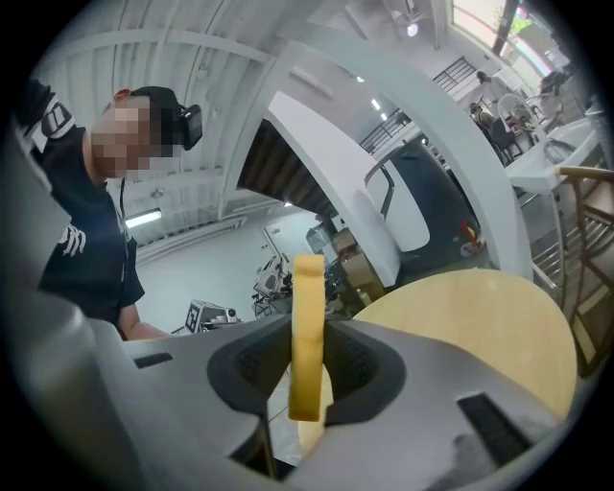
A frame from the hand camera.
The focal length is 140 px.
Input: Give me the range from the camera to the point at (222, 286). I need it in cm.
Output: Approximately 264.4 cm
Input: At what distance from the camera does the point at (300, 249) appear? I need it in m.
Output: Approximately 4.120 m
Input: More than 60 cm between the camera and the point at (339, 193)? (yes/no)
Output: Yes
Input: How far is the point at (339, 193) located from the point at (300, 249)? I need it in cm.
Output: Approximately 309.3 cm
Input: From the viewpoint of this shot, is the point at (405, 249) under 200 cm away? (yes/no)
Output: Yes
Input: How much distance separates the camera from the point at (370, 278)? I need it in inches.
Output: Approximately 43.8 in
